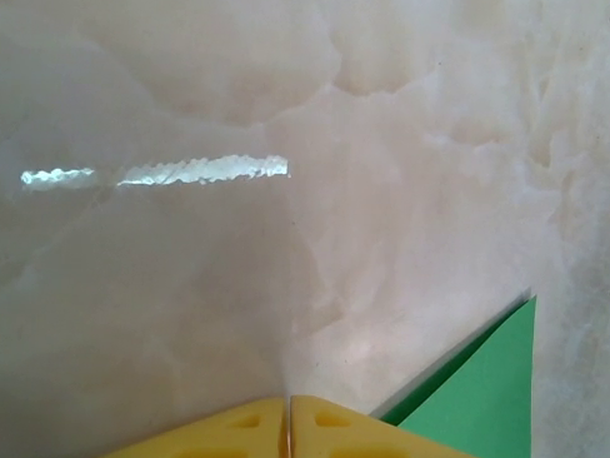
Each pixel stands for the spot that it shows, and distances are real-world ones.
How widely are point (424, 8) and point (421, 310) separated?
0.067 meters

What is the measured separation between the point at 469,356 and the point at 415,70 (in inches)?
3.14

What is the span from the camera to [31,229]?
6.1 centimetres

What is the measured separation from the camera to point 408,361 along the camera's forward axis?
11.9 centimetres

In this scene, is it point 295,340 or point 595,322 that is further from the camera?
point 595,322

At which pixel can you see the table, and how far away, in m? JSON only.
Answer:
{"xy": [159, 169], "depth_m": 0.070}

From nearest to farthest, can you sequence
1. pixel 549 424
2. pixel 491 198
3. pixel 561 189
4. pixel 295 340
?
pixel 295 340 → pixel 491 198 → pixel 561 189 → pixel 549 424

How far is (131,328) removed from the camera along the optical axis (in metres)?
0.072

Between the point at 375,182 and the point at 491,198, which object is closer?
the point at 375,182

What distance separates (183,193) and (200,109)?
0.50 inches

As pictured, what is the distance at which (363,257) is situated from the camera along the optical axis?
0.335ft

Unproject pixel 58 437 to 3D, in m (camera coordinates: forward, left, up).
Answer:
(0.067, 0.035, -0.030)

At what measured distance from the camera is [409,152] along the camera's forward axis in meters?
0.105

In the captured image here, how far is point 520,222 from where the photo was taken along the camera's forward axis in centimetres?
14.2

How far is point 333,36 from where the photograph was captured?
0.087 m

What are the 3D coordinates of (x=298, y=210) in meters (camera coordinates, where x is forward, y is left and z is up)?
(0.089, 0.001, 0.003)

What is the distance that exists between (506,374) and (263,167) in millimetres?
113

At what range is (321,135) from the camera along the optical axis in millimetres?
89
